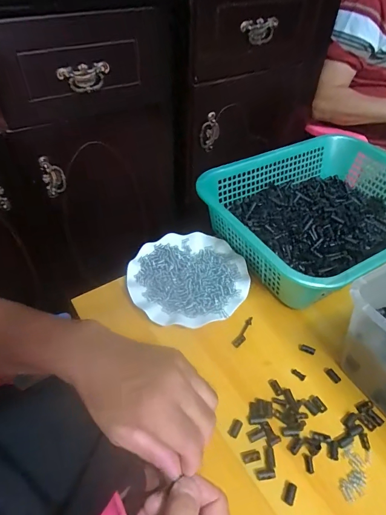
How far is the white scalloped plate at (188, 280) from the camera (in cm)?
53.2
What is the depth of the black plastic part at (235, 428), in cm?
38.7
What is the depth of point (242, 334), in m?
0.478
